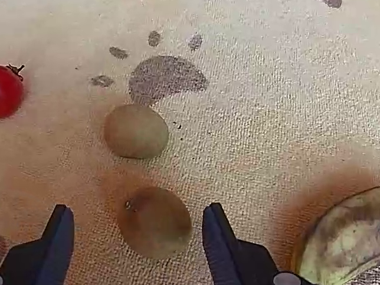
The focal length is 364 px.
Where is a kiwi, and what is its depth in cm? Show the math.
Position in the image: (154, 222)
Edges: (138, 190), (170, 255)
Size in the image = sqrt((170 - 138)^2 + (255 - 190)^2) = 72 px
True size ≈ 2.7 cm
Distance = focal length * true size / size in the image = 364 * 2.7 / 72 = 13.7 cm
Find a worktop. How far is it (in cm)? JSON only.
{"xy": [318, 85], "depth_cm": 18.5}
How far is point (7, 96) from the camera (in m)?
0.187
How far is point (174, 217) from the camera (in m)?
0.127
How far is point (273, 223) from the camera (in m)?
0.140
